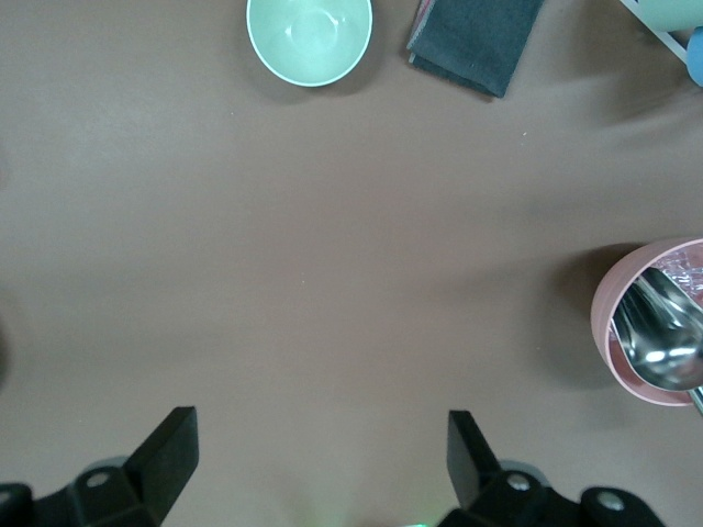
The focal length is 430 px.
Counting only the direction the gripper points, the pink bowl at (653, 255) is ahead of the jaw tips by 28.6 centimeters.
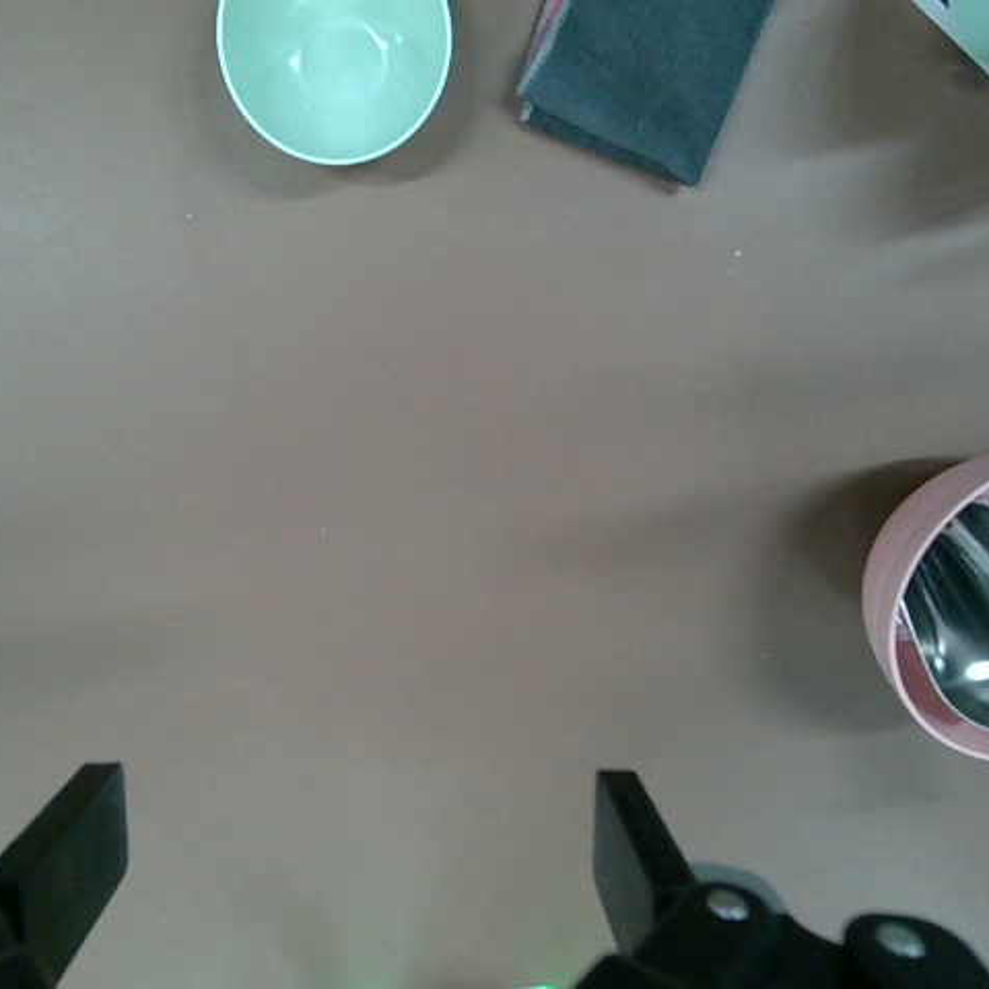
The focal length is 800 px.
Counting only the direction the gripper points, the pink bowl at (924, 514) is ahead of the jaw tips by 30.7 centimeters.
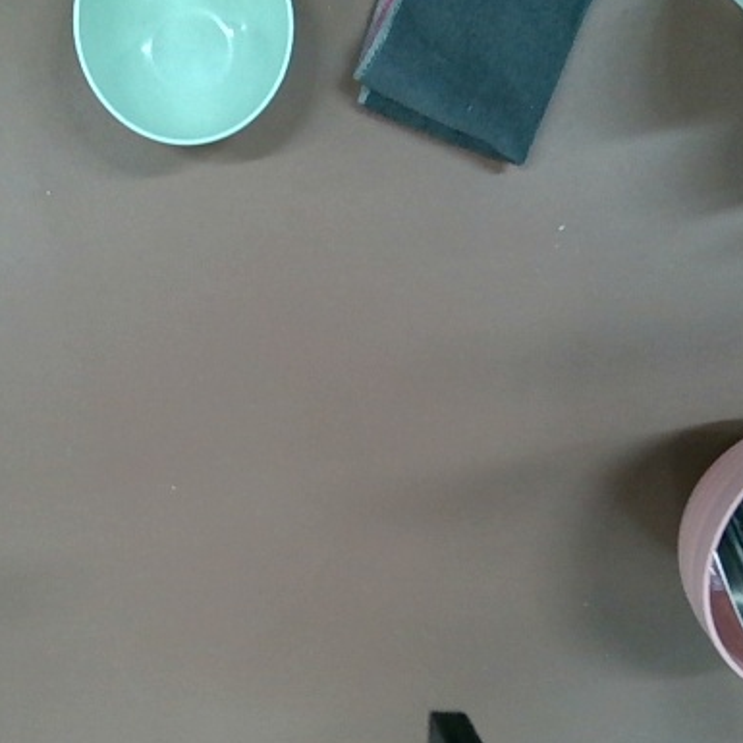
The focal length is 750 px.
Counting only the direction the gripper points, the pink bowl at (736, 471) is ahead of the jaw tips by 30.6 centimeters.
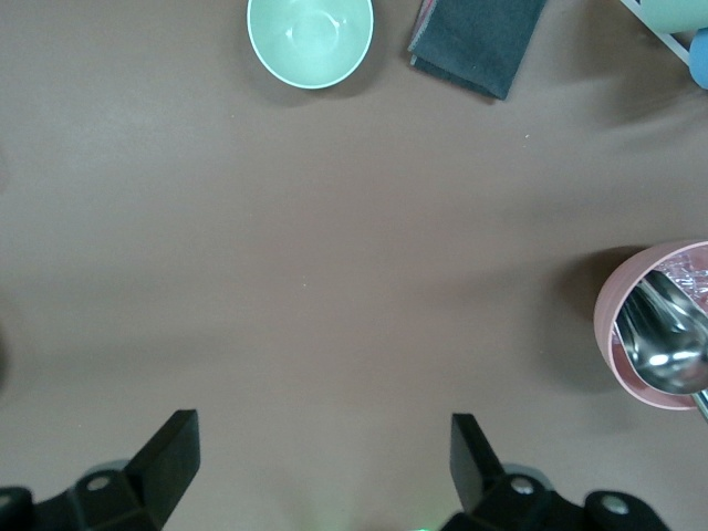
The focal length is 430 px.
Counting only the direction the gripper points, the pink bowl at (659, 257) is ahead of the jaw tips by 27.9 centimeters.
